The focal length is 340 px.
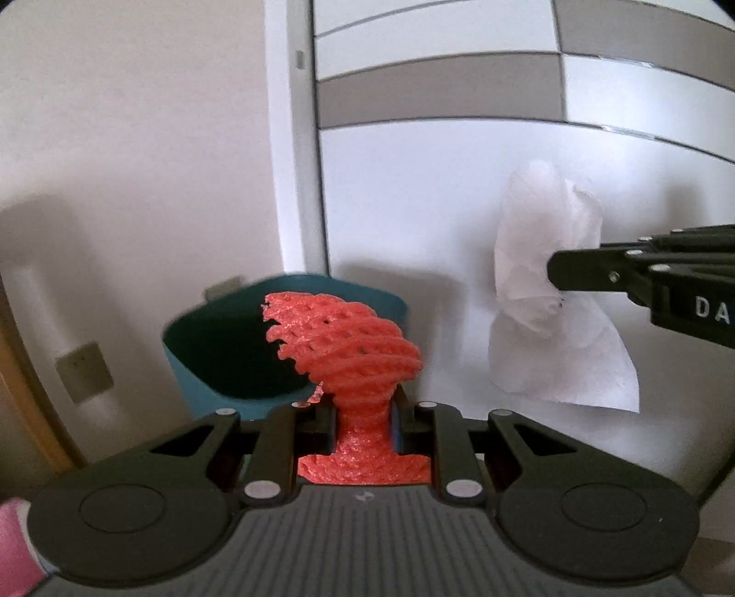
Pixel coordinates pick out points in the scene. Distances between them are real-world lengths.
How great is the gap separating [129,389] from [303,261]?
1.214ft

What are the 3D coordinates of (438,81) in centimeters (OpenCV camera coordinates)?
(9.9, -32.6, 41.6)

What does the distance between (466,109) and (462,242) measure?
196 millimetres

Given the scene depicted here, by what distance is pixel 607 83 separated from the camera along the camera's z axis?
28.2 cm

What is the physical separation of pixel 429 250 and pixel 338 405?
0.430 meters

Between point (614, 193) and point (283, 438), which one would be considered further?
point (614, 193)

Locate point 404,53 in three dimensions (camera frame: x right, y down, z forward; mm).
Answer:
(53, -388, 423)

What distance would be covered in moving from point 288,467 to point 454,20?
550 millimetres

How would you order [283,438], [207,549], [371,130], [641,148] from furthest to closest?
[371,130]
[641,148]
[283,438]
[207,549]

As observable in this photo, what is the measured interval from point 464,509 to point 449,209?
0.472m

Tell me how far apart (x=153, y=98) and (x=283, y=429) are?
19.88 inches

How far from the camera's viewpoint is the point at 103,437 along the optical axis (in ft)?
1.185

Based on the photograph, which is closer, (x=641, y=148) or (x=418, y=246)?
(x=641, y=148)

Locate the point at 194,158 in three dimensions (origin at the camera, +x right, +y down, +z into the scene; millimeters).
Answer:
(-264, -219, 430)

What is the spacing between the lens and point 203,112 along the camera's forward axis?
417mm

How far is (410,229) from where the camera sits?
525 millimetres

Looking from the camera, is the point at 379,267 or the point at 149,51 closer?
the point at 149,51

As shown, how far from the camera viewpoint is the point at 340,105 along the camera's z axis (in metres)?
0.517

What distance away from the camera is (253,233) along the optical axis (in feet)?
1.828

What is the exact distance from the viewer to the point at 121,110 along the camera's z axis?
0.312 metres

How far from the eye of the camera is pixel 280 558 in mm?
42

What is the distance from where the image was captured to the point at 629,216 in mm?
331

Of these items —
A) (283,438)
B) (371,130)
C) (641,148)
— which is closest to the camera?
(283,438)
